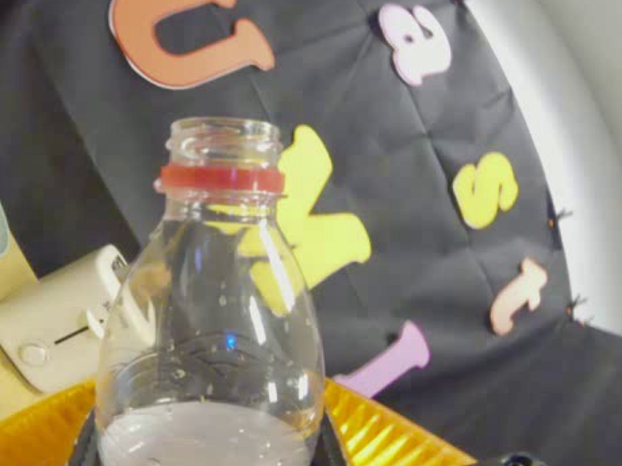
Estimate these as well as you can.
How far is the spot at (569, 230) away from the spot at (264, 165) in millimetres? 1721
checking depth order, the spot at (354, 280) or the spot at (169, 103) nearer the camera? spot at (169, 103)
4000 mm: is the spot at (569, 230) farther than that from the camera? No.
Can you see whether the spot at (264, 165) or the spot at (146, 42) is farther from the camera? spot at (146, 42)
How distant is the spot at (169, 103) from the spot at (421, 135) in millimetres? 626
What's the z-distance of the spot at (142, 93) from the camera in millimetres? 758
